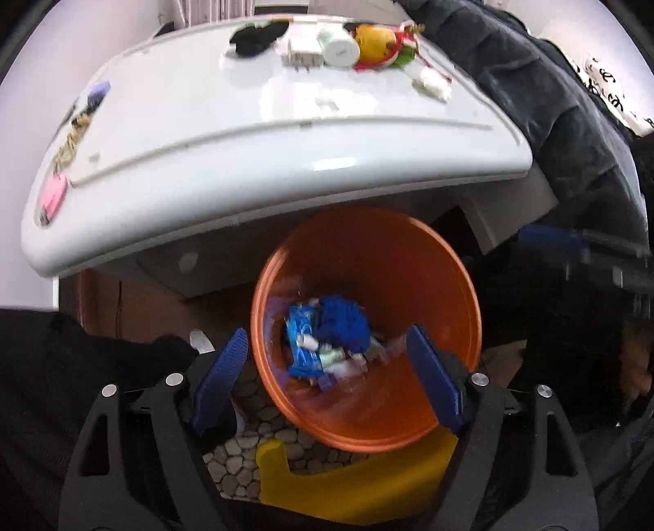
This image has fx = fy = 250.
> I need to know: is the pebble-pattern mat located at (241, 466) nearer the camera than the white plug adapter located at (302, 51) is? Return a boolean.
false
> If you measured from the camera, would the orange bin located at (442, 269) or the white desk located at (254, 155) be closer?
white desk
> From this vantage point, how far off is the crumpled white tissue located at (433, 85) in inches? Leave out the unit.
9.3
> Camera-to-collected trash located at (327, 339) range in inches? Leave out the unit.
15.2
